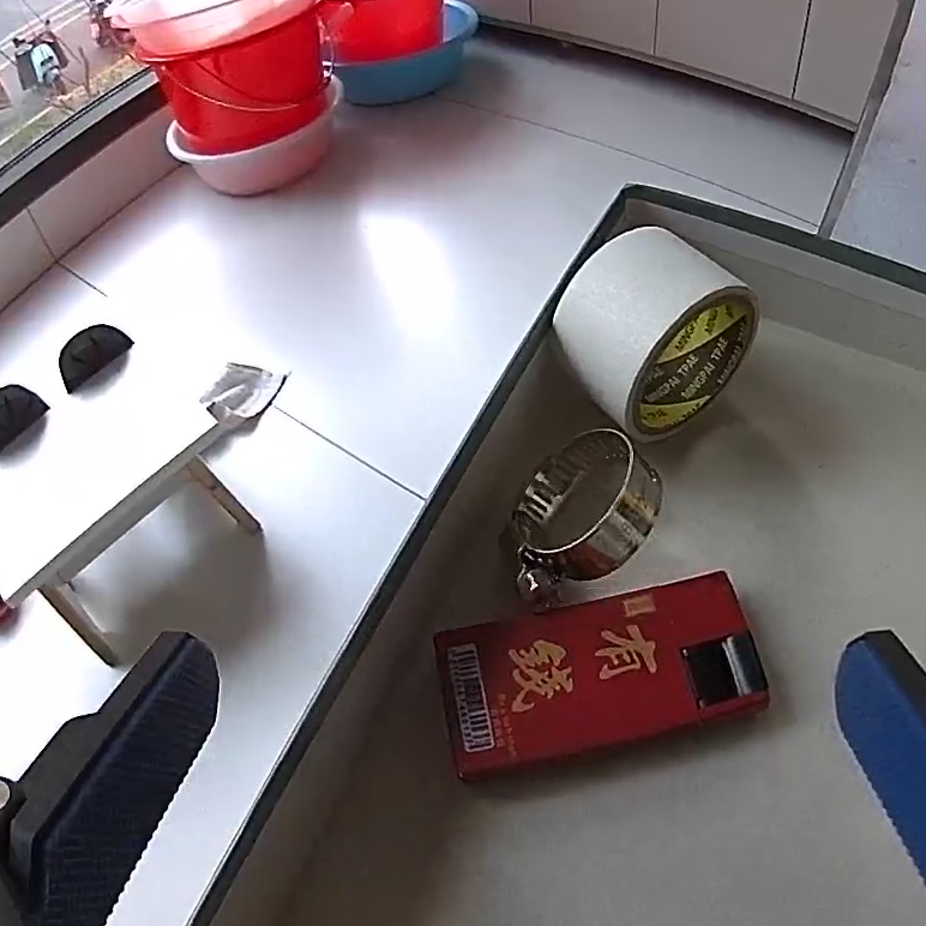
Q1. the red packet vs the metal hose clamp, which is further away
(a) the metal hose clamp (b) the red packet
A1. (a) the metal hose clamp

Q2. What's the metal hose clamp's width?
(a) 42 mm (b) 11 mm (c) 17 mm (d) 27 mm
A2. (a) 42 mm

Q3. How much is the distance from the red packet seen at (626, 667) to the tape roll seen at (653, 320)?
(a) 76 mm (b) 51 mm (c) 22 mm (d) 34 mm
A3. (a) 76 mm

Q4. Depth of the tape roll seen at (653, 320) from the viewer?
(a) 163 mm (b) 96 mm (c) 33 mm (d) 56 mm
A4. (a) 163 mm

